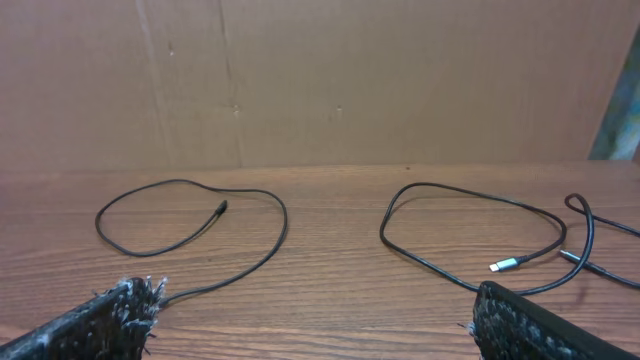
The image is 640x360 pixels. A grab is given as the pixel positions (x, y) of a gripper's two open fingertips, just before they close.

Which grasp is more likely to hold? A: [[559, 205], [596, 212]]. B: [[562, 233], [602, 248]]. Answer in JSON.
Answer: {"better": "B", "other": "off_balance"}

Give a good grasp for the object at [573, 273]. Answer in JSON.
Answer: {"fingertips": [[559, 225], [596, 235]]}

